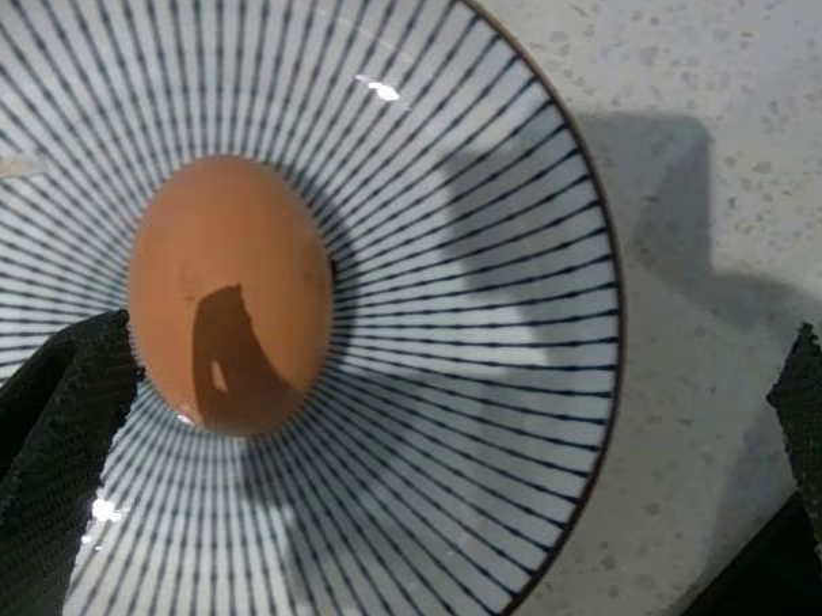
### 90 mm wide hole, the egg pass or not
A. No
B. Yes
B.

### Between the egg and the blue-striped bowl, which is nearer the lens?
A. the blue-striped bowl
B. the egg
B.

